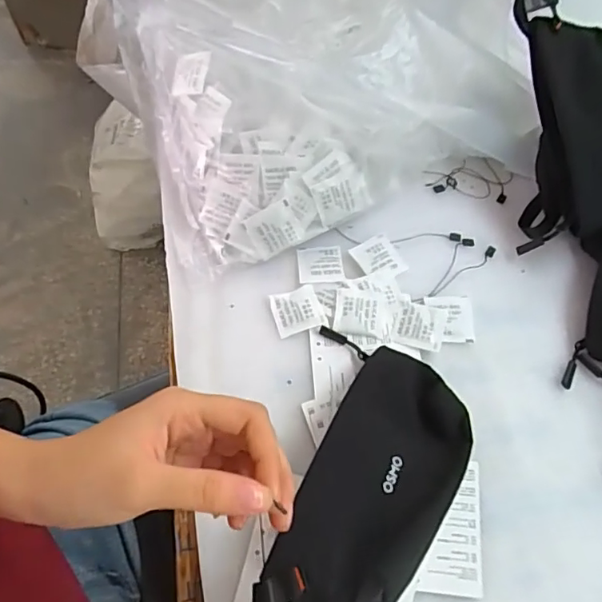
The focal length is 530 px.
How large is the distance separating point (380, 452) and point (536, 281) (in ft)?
0.772

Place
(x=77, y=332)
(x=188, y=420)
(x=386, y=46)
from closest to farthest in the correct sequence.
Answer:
(x=188, y=420) → (x=386, y=46) → (x=77, y=332)

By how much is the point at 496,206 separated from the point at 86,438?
432mm

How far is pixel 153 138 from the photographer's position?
53.4cm

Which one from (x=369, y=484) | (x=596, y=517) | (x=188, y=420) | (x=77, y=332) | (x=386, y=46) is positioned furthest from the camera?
(x=77, y=332)

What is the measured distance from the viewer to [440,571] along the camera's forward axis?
14.03 inches

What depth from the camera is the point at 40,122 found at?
166.8cm

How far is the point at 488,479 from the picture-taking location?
15.33 inches

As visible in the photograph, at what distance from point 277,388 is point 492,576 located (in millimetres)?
202

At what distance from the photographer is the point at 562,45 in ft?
1.589

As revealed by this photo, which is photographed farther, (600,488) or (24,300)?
(24,300)

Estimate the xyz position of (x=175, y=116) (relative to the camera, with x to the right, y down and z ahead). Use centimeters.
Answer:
(-11.9, -17.5, 50.3)

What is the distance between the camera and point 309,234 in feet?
1.543

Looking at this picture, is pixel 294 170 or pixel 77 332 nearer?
pixel 294 170

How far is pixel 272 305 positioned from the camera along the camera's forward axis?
1.463 ft

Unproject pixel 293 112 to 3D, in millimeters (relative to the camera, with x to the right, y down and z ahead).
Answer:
(-6, -161, 453)

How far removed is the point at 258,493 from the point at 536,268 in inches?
14.23

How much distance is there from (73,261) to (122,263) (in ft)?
0.409

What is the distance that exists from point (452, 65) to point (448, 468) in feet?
1.108

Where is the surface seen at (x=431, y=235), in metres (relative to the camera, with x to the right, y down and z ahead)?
(0.123, -0.061, 0.497)

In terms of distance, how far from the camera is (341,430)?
0.365 meters

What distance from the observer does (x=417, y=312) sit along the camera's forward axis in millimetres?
450

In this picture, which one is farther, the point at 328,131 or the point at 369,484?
the point at 328,131
